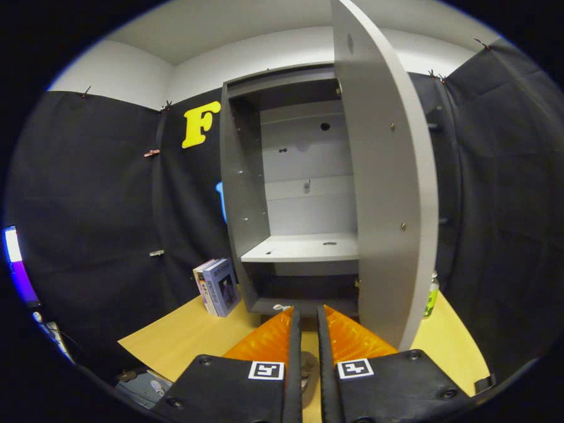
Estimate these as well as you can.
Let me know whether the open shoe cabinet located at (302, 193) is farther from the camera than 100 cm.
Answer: nope
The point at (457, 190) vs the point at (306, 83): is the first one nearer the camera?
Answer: nope
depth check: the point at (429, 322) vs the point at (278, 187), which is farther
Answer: point at (278, 187)
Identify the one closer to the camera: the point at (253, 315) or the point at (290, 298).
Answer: point at (290, 298)
